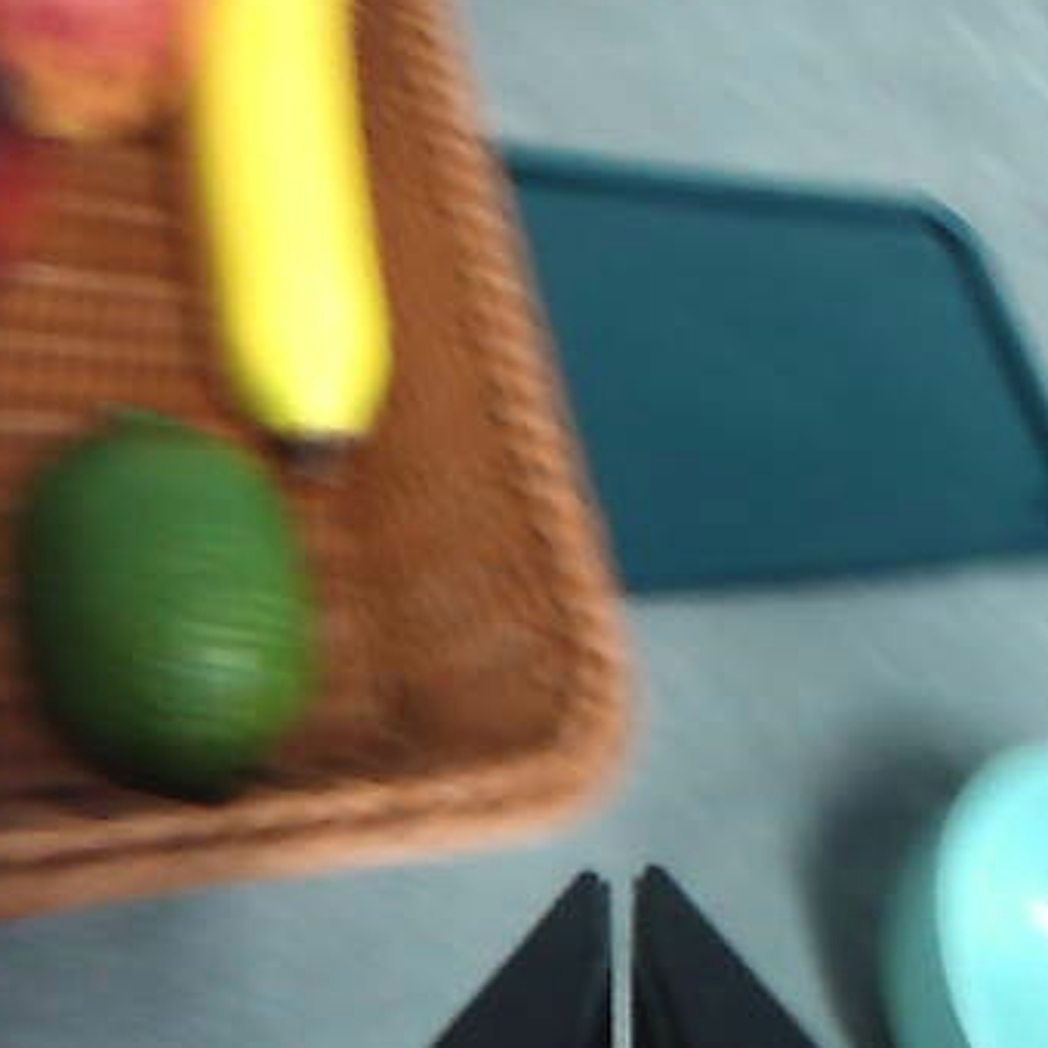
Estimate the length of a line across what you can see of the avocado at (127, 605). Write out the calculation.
Actual size ≈ 5.8 cm
Edges: (16, 605), (315, 605)
Apparent size = 315 - 16 = 299 px
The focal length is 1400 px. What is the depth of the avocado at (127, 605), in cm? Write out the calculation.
Distance from the camera = focal length · actual size / apparent size = 1400 · 5.8 / 299 = 27.2 cm
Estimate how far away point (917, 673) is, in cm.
44.1
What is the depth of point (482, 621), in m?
0.323
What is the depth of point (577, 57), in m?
0.511
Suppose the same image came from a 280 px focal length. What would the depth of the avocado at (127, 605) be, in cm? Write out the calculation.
Distance from the camera = focal length · actual size / apparent size = 280 · 5.8 / 299 = 5.4 cm
